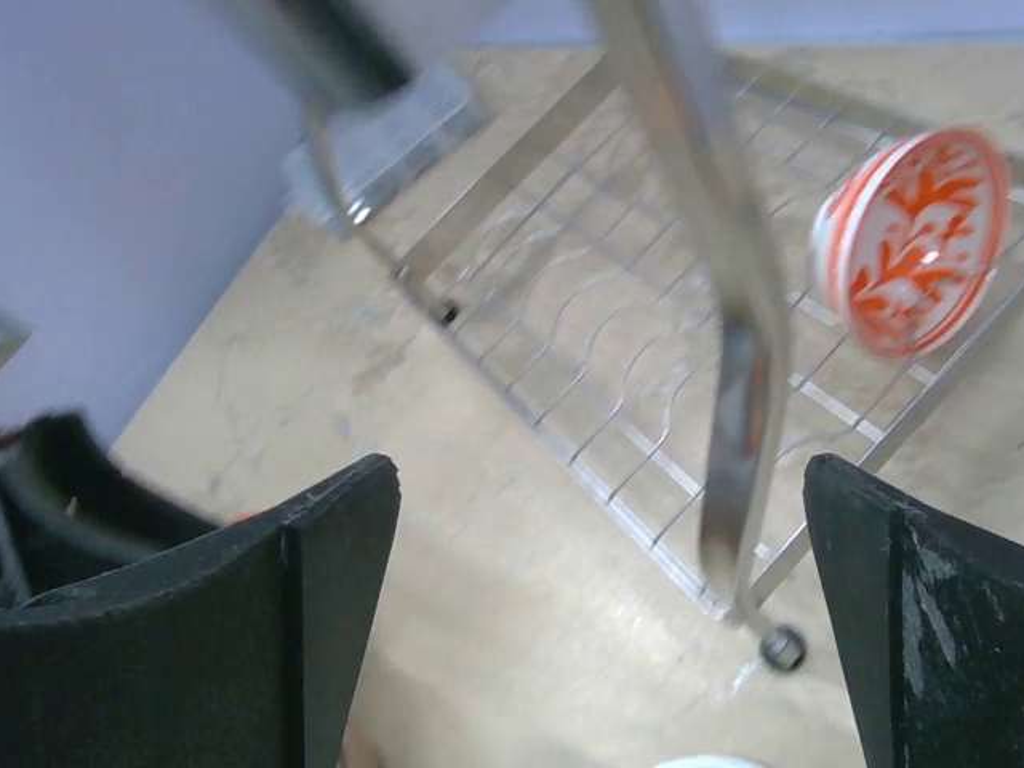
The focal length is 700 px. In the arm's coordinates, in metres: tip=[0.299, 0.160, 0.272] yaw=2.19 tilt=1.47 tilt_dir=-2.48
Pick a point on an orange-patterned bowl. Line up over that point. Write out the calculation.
Orange-patterned bowl: pixel (917, 224)
Spot straight below the gripper: (815, 675)
Error right in the image ≈ 0.096 m
Error up in the image ≈ 0.182 m
Image right, in the arm's axes = (cos(yaw), sin(yaw)) = (cos(2.19), sin(2.19)) = (-0.580, 0.814)
Image up, in the arm's axes = (-sin(yaw), cos(yaw)) = (-0.814, -0.580)
Move = error right × image right + error up × image up = 0.096 × (-0.580, 0.814) + 0.182 × (-0.814, -0.580) = (-0.204, -0.027) m
New position = tip + move = (0.299, 0.160) + (-0.204, -0.027) = (0.095, 0.133) m
Length of the move = √((-0.204)² + (-0.027)²) = 0.206 m
Lined up before the move (within 0.02 m)? 0.206 ≥ 0.02, so no
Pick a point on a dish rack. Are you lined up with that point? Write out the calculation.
Dish rack: pixel (607, 276)
Spot straight below the gripper: (815, 675)
Error right in the image ≈ -0.109 m
Error up in the image ≈ 0.297 m
Image right, in the arm's axes = (cos(yaw), sin(yaw)) = (cos(2.19), sin(2.19)) = (-0.580, 0.814)
Image up, in the arm's axes = (-sin(yaw), cos(yaw)) = (-0.814, -0.580)
Move = error right × image right + error up × image up = -0.109 × (-0.580, 0.814) + 0.297 × (-0.814, -0.580) = (-0.179, -0.261) m
New position = tip + move = (0.299, 0.160) + (-0.179, -0.261) = (0.120, -0.101) m
Length of the move = √((-0.179)² + (-0.261)²) = 0.316 m
Lined up (within 0.02 m)? 0.316 ≥ 0.02, so no
